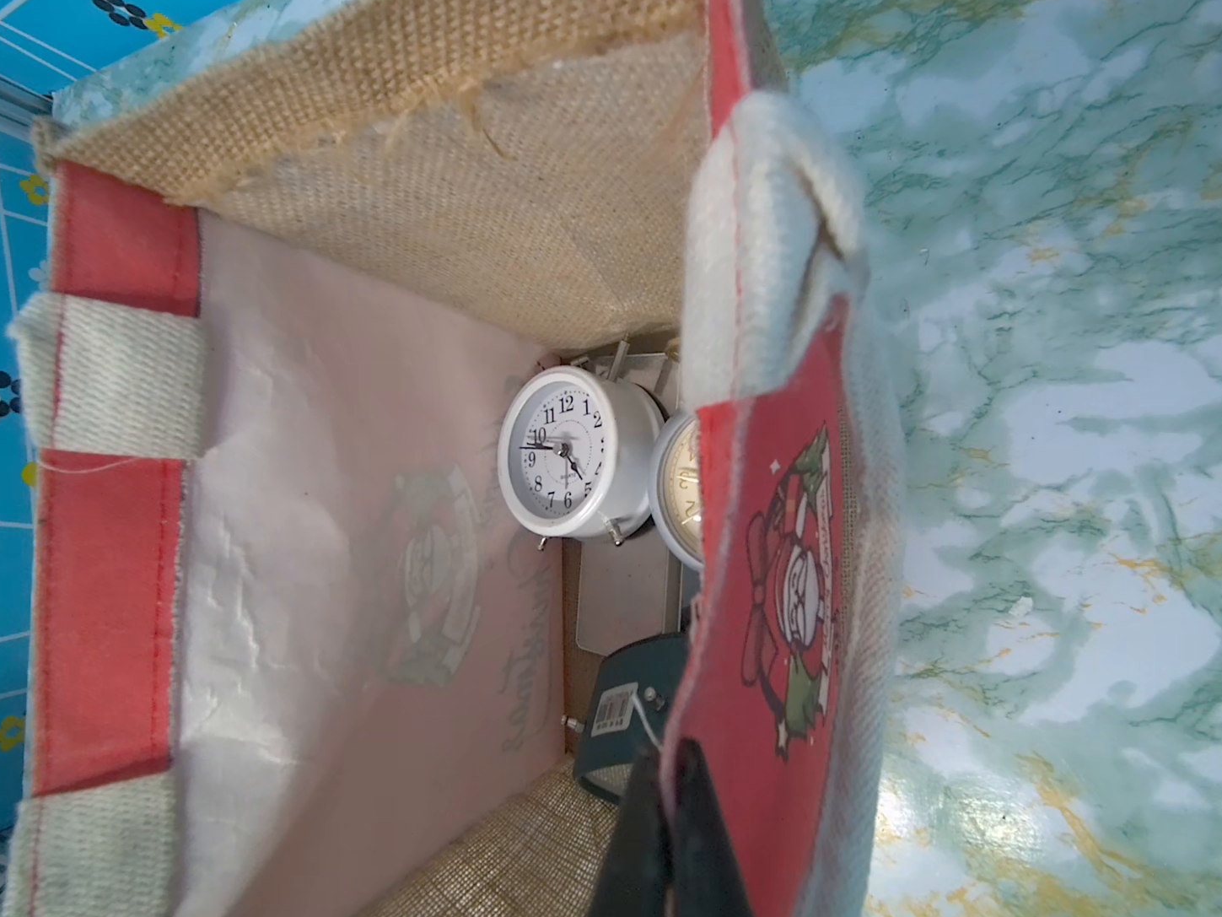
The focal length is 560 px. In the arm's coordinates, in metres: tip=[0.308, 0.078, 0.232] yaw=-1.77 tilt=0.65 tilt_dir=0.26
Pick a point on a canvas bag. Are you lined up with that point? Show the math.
Canvas bag: pixel (296, 682)
Going straight down, the gripper lands at: (777, 602)
Error right in the image: about -0.152 m
Error up in the image: about -0.013 m
Image right, in the arm's axes = (cos(yaw), sin(yaw)) = (cos(-1.77), sin(-1.77)) = (-0.198, -0.980)
Image up, in the arm's axes = (-sin(yaw), cos(yaw)) = (0.980, -0.198)
Move = error right * image right + error up * image up = -0.152 * (-0.198, -0.980) + (-0.013) * (0.980, -0.198) = (0.017, 0.152) m
New position = tip + move = (0.308, 0.078) + (0.017, 0.152) = (0.325, 0.230) m
Length of the move = sqrt(0.017^2 + 0.152^2) = 0.153 m
Lined up (within 0.02 m)? 0.153 >= 0.02, so no
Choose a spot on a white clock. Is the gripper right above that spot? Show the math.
White clock: pixel (577, 425)
Going straight down, the gripper lands at: (777, 602)
Error right in the image: about -0.091 m
Error up in the image: about 0.086 m
Image right, in the arm's axes = (cos(yaw), sin(yaw)) = (cos(-1.77), sin(-1.77)) = (-0.198, -0.980)
Image up, in the arm's axes = (-sin(yaw), cos(yaw)) = (0.980, -0.198)
Move = error right * image right + error up * image up = -0.091 * (-0.198, -0.980) + 0.086 * (0.980, -0.198) = (0.102, 0.072) m
New position = tip + move = (0.308, 0.078) + (0.102, 0.072) = (0.410, 0.150) m
Length of the move = sqrt(0.102^2 + 0.072^2) = 0.125 m
Lined up (within 0.02 m)? 0.125 >= 0.02, so no
